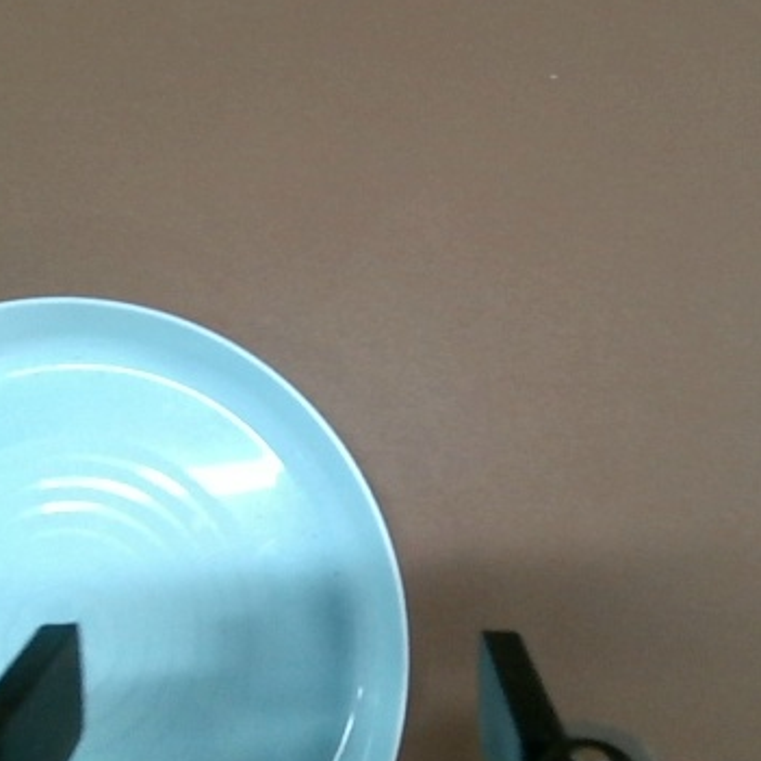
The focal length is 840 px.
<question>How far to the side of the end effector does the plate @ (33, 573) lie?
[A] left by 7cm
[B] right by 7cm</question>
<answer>[A]</answer>
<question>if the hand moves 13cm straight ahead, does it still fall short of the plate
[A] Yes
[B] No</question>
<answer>[B]</answer>
